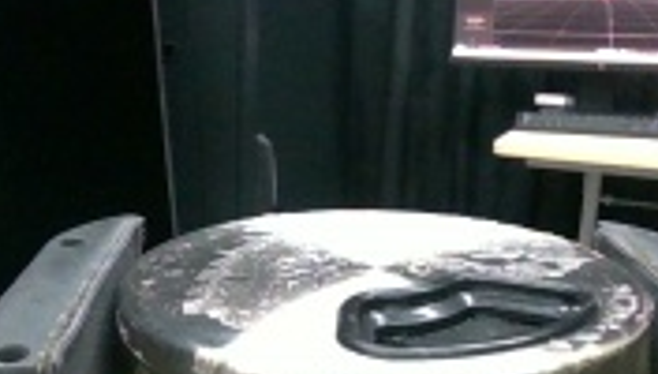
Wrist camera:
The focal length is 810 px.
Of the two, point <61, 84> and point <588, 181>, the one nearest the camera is point <61, 84>.
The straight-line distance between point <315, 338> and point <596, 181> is 1.67 m.
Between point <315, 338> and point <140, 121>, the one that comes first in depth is point <315, 338>.
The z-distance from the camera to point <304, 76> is 1.77 m.
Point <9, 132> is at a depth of 1.44 m.
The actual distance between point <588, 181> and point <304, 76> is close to 0.63 m.
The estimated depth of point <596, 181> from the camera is 1.65 m.
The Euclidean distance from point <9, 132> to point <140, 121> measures 0.27 m.
